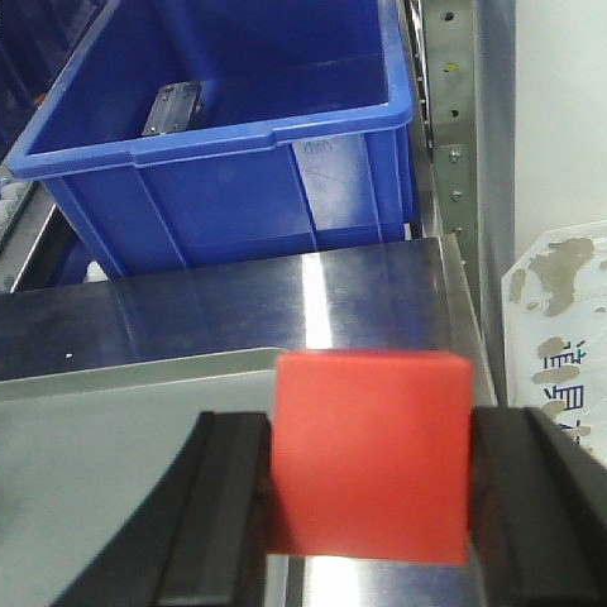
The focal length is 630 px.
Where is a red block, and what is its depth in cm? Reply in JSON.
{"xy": [372, 423], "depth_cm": 10.4}
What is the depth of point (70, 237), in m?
0.744
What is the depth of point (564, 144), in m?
0.761
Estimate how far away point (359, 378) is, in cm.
10.3
